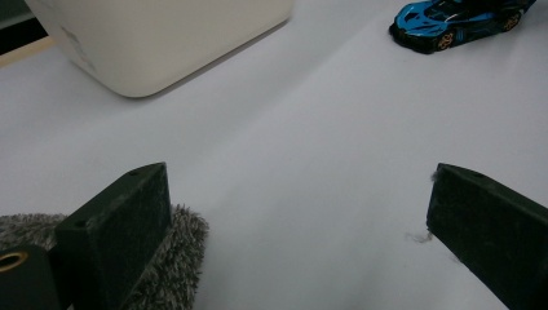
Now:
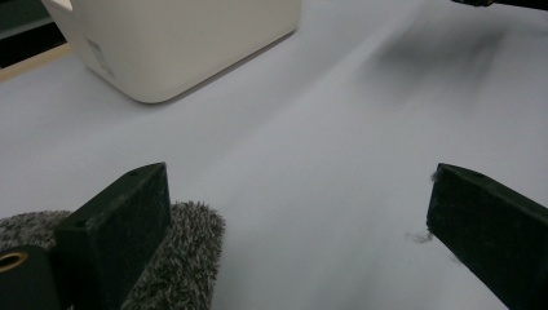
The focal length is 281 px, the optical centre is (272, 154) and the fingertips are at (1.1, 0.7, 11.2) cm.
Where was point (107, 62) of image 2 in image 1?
[87, 55]
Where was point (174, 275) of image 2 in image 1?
[149, 286]
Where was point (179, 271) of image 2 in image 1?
[154, 282]
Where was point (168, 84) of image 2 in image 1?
[153, 77]
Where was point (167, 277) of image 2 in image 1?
[141, 288]
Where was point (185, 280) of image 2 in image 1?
[161, 291]
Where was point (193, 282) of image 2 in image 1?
[170, 292]
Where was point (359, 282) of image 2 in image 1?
[354, 286]
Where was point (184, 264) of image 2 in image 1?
[160, 273]
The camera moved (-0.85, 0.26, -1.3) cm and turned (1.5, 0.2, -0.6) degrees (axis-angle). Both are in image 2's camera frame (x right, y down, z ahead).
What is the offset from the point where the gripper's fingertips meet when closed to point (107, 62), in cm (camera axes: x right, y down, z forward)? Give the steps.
Match in image 1: (87, 55)
Lens distortion: small
With the camera's turn undone = (87, 55) rotated by (-1.5, -0.2, 0.6) degrees = (88, 61)
Shift in x = 88 - 107 = -19 px
Pixels from centre = 88 - 272 = -184 px
Depth = (focal length · move right - pixels from centre · move ahead) / shift = (281 · (-0.85) - (-184) · (-1.3)) / (-19) = (-238.85 - 239.2) / (-19) = -478.05 / (-19) = 25.2 cm
Right of the camera ≈ -15.0 cm
Down from the camera ≈ -8.3 cm
Offset = (right, down, depth) - fingertips = (-15.0, -8.3, 25.2) - (1.1, 0.7, 11.2) = (-16.1, -9.0, 14.0) cm
Would closing now pinch that exact spot? no
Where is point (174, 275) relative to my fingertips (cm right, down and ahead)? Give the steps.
Match in image 1: (149, 286)
Lens distortion: small
With the camera's turn undone = (149, 286) rotated by (-1.5, -0.2, 0.6) degrees = (145, 294)
Shift in x = 145 - 174 = -29 px
Pixels from centre = 145 - 272 = -127 px
Depth = (focal length · move right - pixels from centre · move ahead) / shift = (281 · (-0.85) - (-127) · (-1.3)) / (-29) = (-238.85 - 165.1) / (-29) = -403.95 / (-29) = 13.9 cm
Right of the camera = (x - centre x) · depth / focal length = (174 - 272) · 13.9 / 281 = -4.8 cm
Down from the camera = (y - centre y) · depth / focal length = (275 - 154) · 13.9 / 281 = 6.0 cm
Offset = (right, down, depth) - fingertips = (-4.8, 6.0, 13.9) - (1.1, 0.7, 11.2) = (-5.9, 5.3, 2.7) cm
Would closing now pinch that exact spot? no
